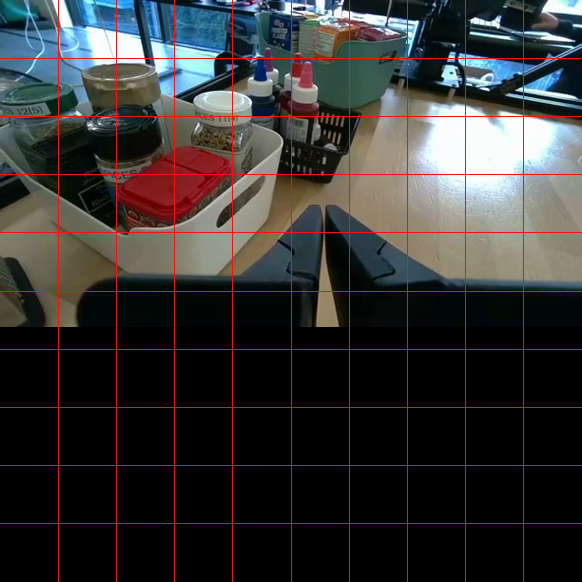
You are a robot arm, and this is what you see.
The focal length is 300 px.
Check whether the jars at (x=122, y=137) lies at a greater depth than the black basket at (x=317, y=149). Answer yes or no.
No.
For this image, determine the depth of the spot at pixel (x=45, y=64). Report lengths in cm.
270.4cm.
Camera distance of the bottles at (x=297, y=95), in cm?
31.4cm.
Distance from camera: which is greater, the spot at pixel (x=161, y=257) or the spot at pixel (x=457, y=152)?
The spot at pixel (x=457, y=152).
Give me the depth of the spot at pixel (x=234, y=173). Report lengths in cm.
23.6cm.
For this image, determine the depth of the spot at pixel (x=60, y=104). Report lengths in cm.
21.9cm.
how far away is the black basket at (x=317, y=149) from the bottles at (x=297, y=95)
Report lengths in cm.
6.1cm.
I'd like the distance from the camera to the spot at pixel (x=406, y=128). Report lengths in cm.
46.0cm.
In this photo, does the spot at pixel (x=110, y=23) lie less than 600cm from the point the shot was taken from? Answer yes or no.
Yes.
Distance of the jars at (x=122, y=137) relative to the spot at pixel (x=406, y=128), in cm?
39.4cm.
